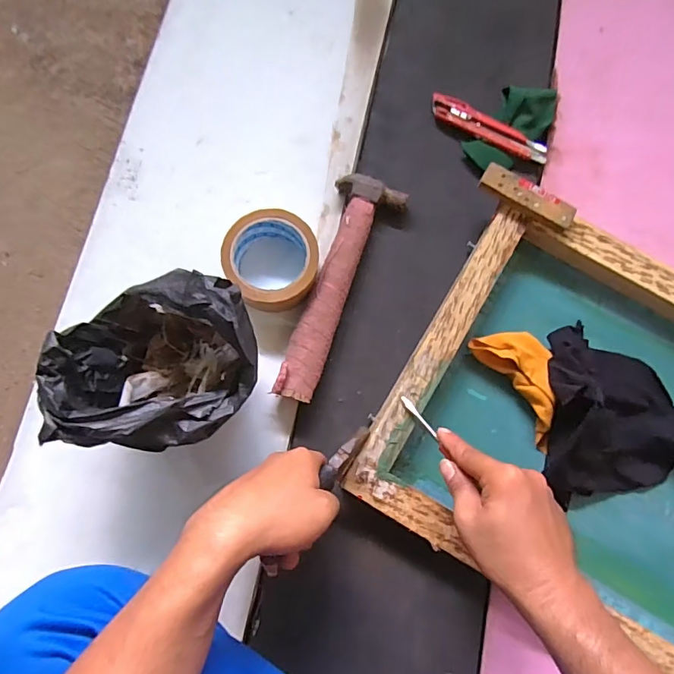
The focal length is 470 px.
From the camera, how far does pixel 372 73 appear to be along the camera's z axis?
22.51 inches

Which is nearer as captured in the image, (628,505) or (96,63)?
(628,505)

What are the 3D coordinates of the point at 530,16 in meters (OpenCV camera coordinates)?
(0.240, -0.399, 0.588)

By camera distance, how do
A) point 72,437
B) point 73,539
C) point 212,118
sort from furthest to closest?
point 212,118, point 73,539, point 72,437

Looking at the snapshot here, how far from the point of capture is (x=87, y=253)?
1.709 ft

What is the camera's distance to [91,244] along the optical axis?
20.61 inches

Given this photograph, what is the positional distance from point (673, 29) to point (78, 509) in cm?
89.4

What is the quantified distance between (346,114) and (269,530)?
0.46 meters

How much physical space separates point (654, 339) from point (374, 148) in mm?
388

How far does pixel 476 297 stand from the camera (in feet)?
1.63

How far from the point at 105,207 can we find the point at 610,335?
0.58 meters

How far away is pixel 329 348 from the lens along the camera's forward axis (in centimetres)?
49.3

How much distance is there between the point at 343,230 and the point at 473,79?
0.26m

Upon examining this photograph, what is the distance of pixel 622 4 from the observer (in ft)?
1.98

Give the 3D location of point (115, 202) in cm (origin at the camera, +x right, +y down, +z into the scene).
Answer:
(-24.9, -15.2, 53.2)

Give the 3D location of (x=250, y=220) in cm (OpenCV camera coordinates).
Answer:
(-8.9, -11.9, 48.4)

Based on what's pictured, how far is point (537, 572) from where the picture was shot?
13.36 inches

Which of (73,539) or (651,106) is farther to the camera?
(651,106)

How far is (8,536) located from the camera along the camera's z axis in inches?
17.94

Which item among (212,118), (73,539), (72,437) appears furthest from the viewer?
(212,118)

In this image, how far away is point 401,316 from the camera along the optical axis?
0.53m

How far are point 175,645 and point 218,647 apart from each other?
123mm

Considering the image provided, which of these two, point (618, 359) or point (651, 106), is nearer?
point (618, 359)
